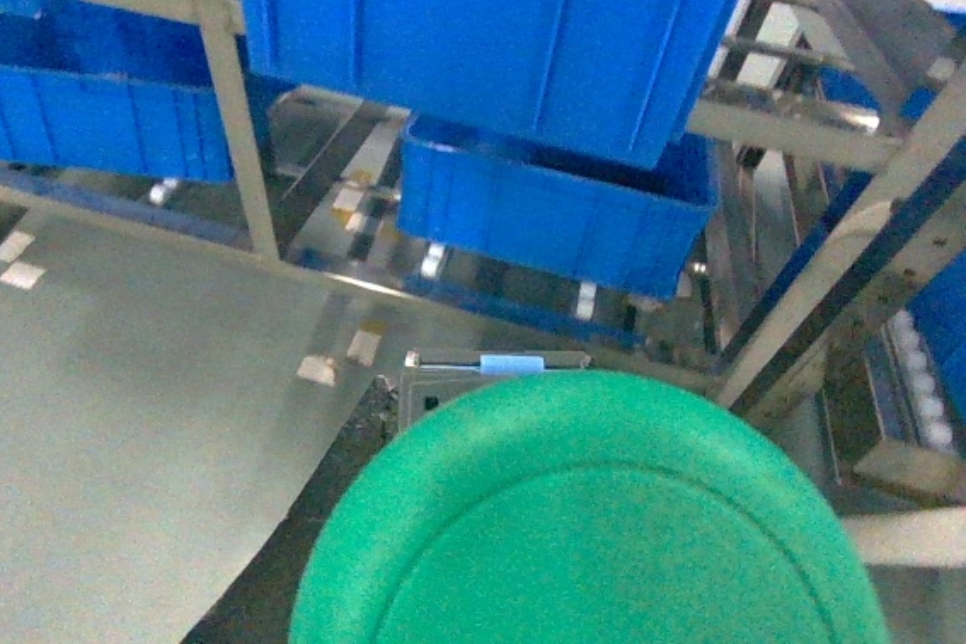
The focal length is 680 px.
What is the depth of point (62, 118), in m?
1.005
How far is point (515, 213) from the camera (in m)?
0.949
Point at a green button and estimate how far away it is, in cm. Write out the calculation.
Location: (592, 525)
Edges: (336, 507), (830, 507)
Span in pixels = 830 - 336 = 494 px
Actual span ≈ 5.6 cm
Distance = focal length × actual span / span in pixels = 680 × 5.6 / 494 = 7.7 cm
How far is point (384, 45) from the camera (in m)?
0.473
